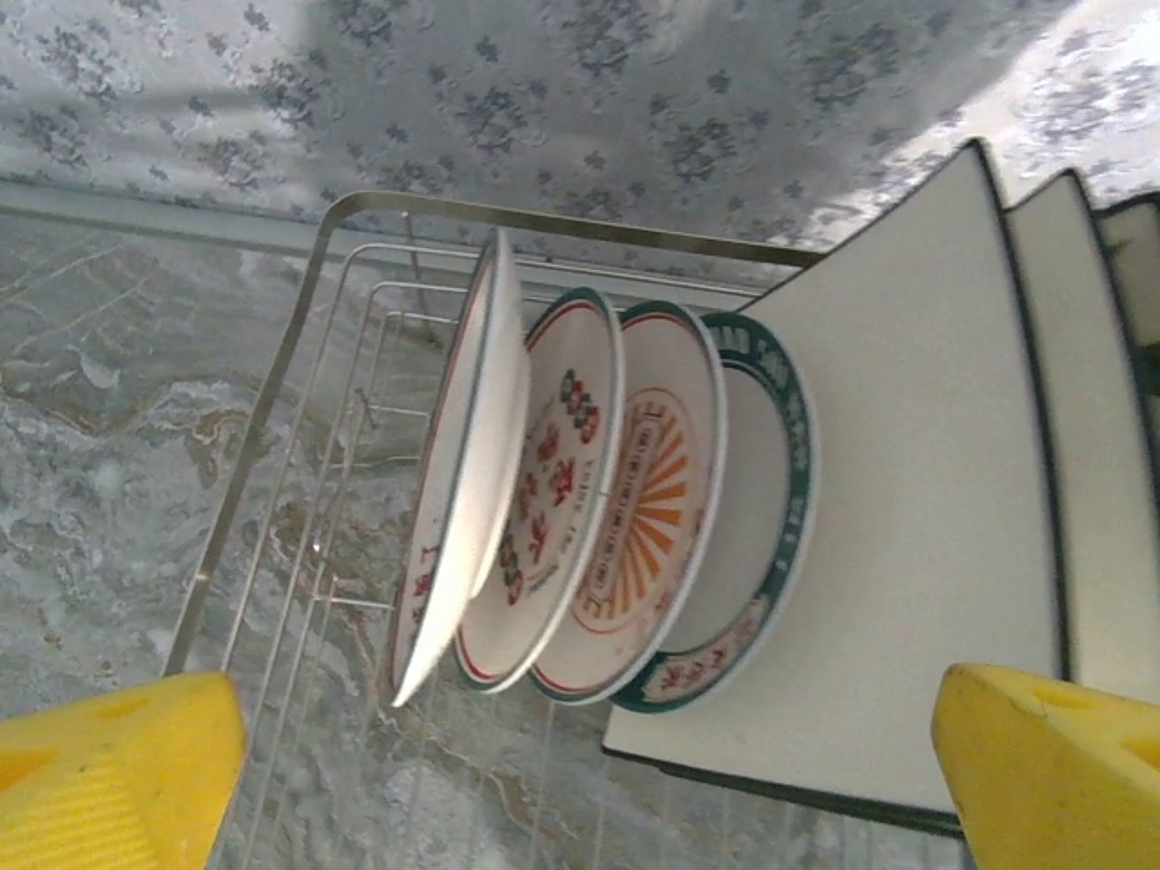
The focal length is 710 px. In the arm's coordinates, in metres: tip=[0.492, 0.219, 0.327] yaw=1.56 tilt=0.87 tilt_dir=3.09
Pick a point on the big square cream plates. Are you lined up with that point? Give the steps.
Big square cream plates: at (923, 526)
Going straight down, the gripper lands at: (567, 742)
Error right in the image: about 0.114 m
Error up in the image: about 0.059 m
Image right, in the arm's axes = (cos(yaw), sin(yaw)) = (cos(1.56), sin(1.56)) = (0.011, 1.000)
Image up, in the arm's axes = (-sin(yaw), cos(yaw)) = (-1.000, 0.011)
Move = error right * image right + error up * image up = 0.114 * (0.011, 1.000) + 0.059 * (-1.000, 0.011) = (-0.058, 0.115) m
Goal = tip + move = (0.492, 0.219) + (-0.058, 0.115) = (0.434, 0.334) m
Distance to move = sqrt((-0.058)^2 + 0.115^2) = 0.129 m
Lined up (within 0.02 m)? 0.129 >= 0.02, so no
